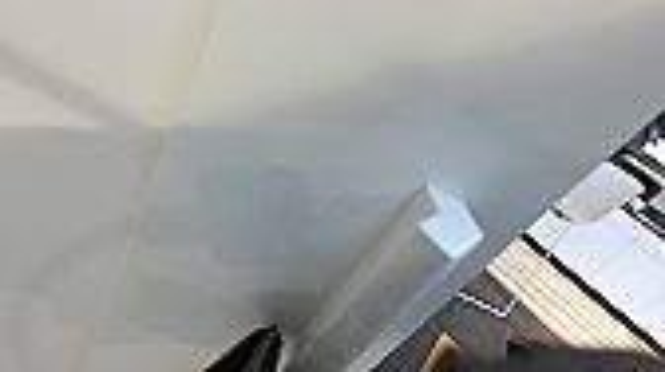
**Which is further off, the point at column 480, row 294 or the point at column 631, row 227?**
the point at column 631, row 227

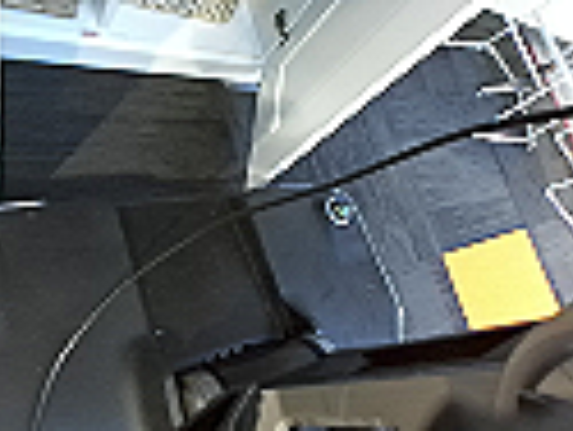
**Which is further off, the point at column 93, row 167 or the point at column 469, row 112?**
the point at column 469, row 112

